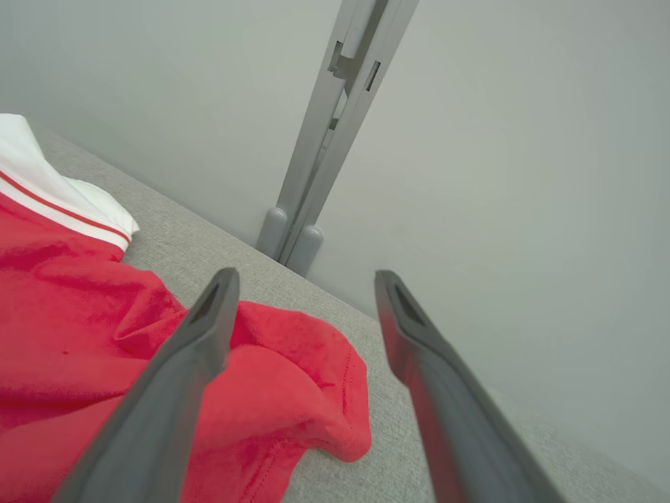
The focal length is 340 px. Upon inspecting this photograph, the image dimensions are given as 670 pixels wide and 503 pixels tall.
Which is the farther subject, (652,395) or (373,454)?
(652,395)

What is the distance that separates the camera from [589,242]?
0.477 meters

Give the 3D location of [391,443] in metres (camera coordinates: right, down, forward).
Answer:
(0.036, 0.123, 0.226)

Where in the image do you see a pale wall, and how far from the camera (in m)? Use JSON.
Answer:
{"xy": [544, 175], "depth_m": 0.450}

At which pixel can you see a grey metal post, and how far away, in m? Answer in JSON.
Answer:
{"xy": [343, 128], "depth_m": 0.489}

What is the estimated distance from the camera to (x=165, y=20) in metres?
0.470

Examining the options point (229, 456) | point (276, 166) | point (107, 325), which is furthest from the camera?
point (276, 166)

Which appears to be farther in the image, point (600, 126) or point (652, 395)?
point (652, 395)

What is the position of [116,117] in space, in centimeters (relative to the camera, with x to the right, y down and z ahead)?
(-39.7, -24.6, 58.6)

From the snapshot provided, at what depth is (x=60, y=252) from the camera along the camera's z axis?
0.204 m

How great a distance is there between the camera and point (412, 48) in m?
0.417

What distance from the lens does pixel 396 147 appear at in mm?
482

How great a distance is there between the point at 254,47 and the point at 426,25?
8.73 inches

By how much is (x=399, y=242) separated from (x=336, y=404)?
0.377 m

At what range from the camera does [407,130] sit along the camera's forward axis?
1.532 ft

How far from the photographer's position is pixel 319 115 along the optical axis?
489 mm

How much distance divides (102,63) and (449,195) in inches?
23.67

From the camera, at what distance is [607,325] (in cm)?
52.8

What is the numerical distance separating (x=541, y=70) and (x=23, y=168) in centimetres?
49.6
